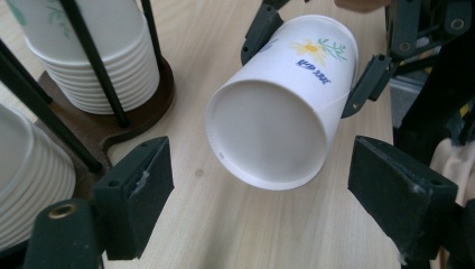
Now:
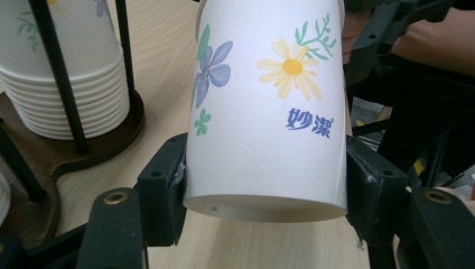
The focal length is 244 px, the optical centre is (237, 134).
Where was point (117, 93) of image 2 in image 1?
[147, 66]
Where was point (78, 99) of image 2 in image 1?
[113, 77]
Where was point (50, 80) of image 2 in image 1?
[86, 63]
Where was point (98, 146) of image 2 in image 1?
[136, 118]
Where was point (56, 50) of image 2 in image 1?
[87, 37]
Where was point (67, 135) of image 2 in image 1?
[108, 110]
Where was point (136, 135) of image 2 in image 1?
[169, 103]
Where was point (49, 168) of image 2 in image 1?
[99, 142]
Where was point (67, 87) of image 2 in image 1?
[102, 69]
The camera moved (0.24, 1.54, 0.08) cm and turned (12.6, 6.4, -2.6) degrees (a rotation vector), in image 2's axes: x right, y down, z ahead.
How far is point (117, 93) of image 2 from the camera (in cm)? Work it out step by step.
In image 1: (147, 66)
Lens distortion: small
With the camera's turn undone = (147, 66) rotated by (-12.6, -6.4, 2.6) degrees = (121, 115)
Parallax in y = 115 - 93 = 22 px
Pixels from centre = 115 - 134 = -19 px
Depth = (focal length · move down - pixels from centre · move ahead) / parallax = (244 · 1.54 - (-19) · 0.08) / 22 = (375.76 - (-1.52)) / 22 = 377.28 / 22 = 17.1 cm
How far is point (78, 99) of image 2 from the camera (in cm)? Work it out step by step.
In image 1: (113, 77)
Lens distortion: small
With the camera's turn undone = (113, 77) rotated by (-12.6, -6.4, 2.6) degrees = (83, 123)
Parallax in y = 123 - 99 = 24 px
Pixels from centre = 123 - 134 = -11 px
Depth = (focal length · move down - pixels from centre · move ahead) / parallax = (244 · 1.54 - (-11) · 0.08) / 24 = (375.76 - (-0.88)) / 24 = 376.64 / 24 = 15.7 cm
